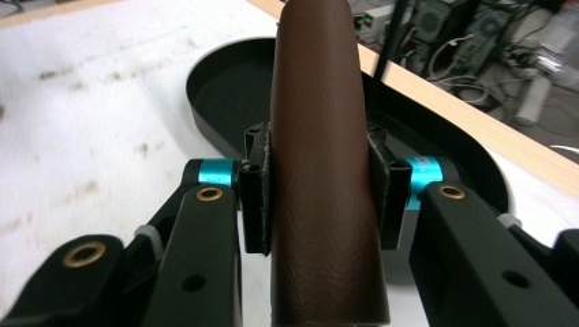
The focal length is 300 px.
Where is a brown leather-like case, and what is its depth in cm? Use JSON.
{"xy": [328, 290], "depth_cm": 7.5}
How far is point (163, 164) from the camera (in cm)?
24.8
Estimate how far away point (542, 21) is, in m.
1.573
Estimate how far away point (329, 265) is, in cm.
7.7
